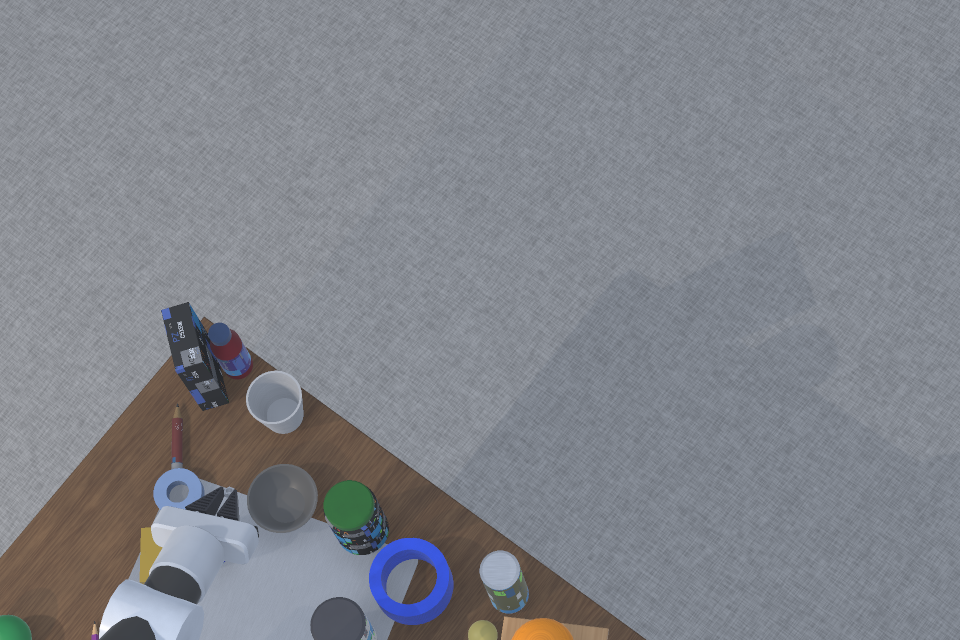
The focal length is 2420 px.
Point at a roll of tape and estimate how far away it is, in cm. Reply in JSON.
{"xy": [173, 481], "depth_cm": 337.4}
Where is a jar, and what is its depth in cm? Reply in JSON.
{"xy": [355, 517], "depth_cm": 321.0}
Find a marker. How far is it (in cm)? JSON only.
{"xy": [177, 439], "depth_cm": 340.1}
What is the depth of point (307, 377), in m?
4.120
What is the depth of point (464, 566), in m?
3.303
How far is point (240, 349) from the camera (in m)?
3.367
